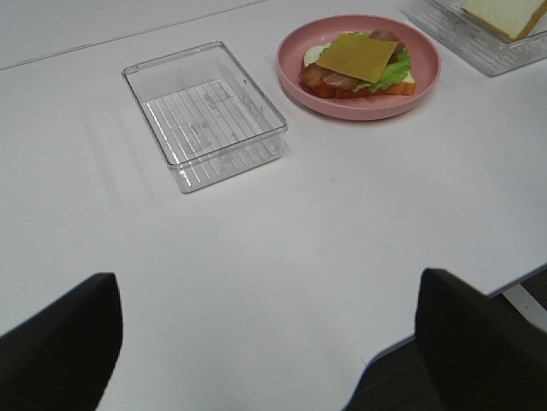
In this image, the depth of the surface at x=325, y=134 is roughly 521 mm.
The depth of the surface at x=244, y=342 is 369 mm.
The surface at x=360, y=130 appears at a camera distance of 525 mm.
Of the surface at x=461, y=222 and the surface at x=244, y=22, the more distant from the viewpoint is the surface at x=244, y=22.
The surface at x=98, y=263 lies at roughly 420 mm from the camera.
